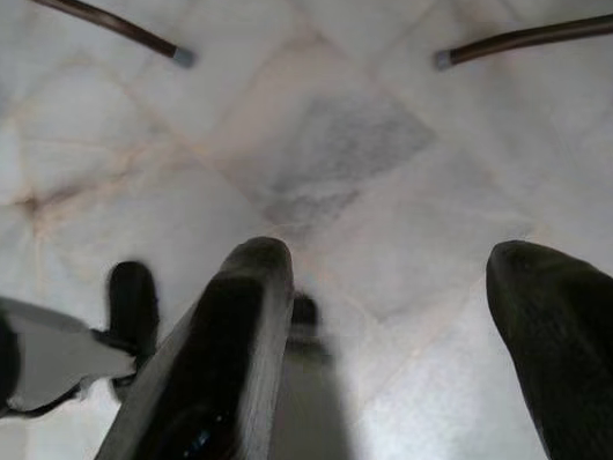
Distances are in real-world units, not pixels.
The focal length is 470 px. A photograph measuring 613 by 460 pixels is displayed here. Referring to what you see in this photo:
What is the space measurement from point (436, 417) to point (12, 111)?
2.496 feet

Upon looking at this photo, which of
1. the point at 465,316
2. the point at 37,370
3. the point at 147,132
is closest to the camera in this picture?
the point at 37,370

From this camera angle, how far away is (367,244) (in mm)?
651

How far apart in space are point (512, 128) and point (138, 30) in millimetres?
527

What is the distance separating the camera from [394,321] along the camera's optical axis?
2.099 ft

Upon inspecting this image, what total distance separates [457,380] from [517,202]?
0.254 m

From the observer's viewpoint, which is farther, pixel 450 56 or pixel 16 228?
pixel 16 228

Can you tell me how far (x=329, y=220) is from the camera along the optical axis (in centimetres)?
65.9

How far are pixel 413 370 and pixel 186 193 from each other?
0.401m

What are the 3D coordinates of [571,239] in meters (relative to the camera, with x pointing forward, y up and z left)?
(0.620, -0.013, -0.358)

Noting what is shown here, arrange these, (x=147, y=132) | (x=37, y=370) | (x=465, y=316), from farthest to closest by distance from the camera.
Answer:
1. (x=147, y=132)
2. (x=465, y=316)
3. (x=37, y=370)

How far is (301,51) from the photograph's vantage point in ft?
2.229

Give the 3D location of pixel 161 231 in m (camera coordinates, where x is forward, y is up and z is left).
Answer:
(0.680, -0.002, 0.206)

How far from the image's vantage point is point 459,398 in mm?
625

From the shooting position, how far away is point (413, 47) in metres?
0.663

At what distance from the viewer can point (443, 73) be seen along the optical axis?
0.656m

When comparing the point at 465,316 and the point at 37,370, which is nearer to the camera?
the point at 37,370

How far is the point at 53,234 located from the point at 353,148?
1.483 feet

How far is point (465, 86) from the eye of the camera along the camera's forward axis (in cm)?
65.1

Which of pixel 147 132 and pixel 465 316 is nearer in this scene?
pixel 465 316

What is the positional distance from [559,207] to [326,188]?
1.041 ft

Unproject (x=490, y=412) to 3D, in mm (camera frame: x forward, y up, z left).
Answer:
(620, -242, -246)

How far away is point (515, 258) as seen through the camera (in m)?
0.088
